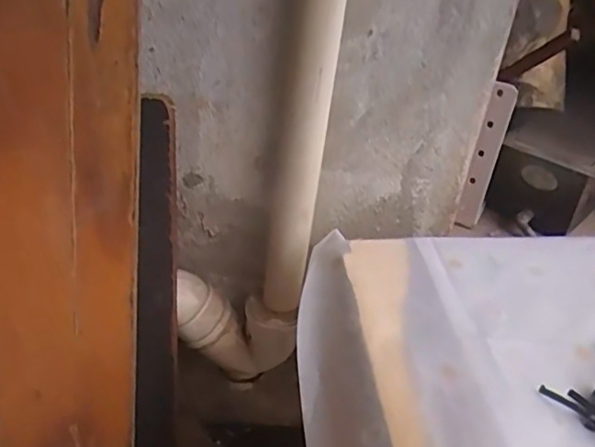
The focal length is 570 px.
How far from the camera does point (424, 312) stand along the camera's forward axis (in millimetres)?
539

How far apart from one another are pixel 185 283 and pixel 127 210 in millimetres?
156

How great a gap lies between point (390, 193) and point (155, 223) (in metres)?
0.283

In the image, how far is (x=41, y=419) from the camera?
0.677 meters

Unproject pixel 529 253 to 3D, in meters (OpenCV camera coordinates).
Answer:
(0.260, 0.034, 0.647)

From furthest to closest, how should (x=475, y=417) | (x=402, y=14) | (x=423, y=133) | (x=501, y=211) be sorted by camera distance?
1. (x=501, y=211)
2. (x=423, y=133)
3. (x=402, y=14)
4. (x=475, y=417)

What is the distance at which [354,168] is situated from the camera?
67.5 cm

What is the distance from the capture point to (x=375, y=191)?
0.695 m

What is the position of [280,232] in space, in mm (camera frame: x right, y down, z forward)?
(-21, 11, 692)

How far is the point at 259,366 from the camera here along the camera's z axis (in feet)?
2.506

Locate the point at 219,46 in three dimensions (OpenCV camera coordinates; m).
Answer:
(-0.082, -0.188, 0.598)

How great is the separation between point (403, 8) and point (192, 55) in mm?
223

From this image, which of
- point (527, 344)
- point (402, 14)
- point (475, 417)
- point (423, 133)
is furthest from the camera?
point (423, 133)

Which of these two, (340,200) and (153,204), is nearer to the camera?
(153,204)

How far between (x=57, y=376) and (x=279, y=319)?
271 millimetres

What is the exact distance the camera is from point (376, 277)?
1.940ft

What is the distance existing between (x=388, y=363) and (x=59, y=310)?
1.232 ft

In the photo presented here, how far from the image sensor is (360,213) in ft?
2.344

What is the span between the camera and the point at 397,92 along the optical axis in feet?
2.043

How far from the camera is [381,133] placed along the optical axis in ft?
2.128

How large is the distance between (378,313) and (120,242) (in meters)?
0.280

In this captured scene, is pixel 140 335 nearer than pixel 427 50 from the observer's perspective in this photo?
No

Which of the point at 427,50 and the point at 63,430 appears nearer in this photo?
the point at 427,50
